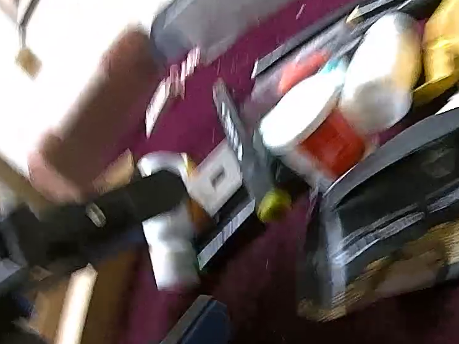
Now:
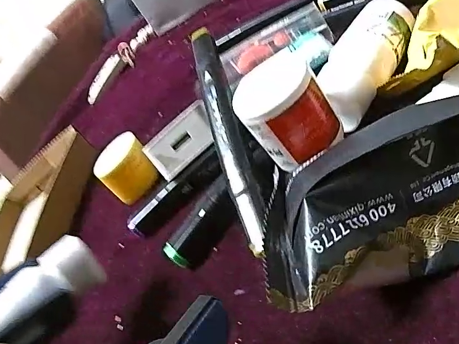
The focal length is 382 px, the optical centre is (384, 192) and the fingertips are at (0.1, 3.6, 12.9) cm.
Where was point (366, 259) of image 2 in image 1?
[391, 268]
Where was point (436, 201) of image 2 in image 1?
[456, 208]
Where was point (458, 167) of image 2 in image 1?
out of view
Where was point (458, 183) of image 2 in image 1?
out of view
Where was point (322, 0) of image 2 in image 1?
[358, 13]
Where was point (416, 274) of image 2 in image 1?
[442, 279]
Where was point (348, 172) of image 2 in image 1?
[371, 187]
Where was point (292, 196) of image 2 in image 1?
[324, 212]
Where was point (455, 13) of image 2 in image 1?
out of view
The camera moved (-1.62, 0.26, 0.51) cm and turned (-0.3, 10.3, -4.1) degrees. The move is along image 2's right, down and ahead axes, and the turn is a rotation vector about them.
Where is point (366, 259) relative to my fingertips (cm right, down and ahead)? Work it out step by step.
Same point in image 1: (391, 268)
Lens distortion: small
With the camera's turn undone = (391, 268) rotated by (0.3, -10.3, 4.1) degrees = (316, 265)
Parallax in x = 316 - 366 = -50 px
Pixels from centre = 316 - 384 = -68 px
Depth = (focal length · move right - pixels from centre · move ahead) / parallax = (382 · (-1.62) - (-68) · 0.51) / (-50) = (-618.84 - (-34.68)) / (-50) = -584.16 / (-50) = 11.7 cm
Right of the camera = (x - centre x) · depth / focal length = (366 - 384) · 11.7 / 382 = -0.6 cm
Down from the camera = (y - centre y) · depth / focal length = (259 - 192) · 11.7 / 382 = 2.1 cm
From the fingertips = (right, down, depth) - fingertips = (-0.6, 2.1, 11.7) - (0.1, 3.6, 12.9) = (-0.7, -1.5, -1.2) cm
Would closing now pinch that exact spot? no
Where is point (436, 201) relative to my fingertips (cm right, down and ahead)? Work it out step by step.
Same point in image 1: (456, 208)
Lens distortion: small
With the camera's turn undone = (456, 208) rotated by (0.3, -10.3, 4.1) degrees = (385, 208)
Parallax in x = 385 - 436 = -51 px
Pixels from centre = 385 - 384 = 1 px
Depth = (focal length · move right - pixels from centre · move ahead) / parallax = (382 · (-1.62) - 1 · 0.51) / (-51) = (-618.84 - 0.51) / (-51) = -619.35 / (-51) = 12.1 cm
Right of the camera = (x - centre x) · depth / focal length = (436 - 384) · 12.1 / 382 = 1.6 cm
Down from the camera = (y - centre y) · depth / focal length = (201 - 192) · 12.1 / 382 = 0.3 cm
From the fingertips = (right, down, depth) - fingertips = (1.6, 0.3, 12.1) - (0.1, 3.6, 12.9) = (1.5, -3.3, -0.8) cm
Would closing now pinch that exact spot? no
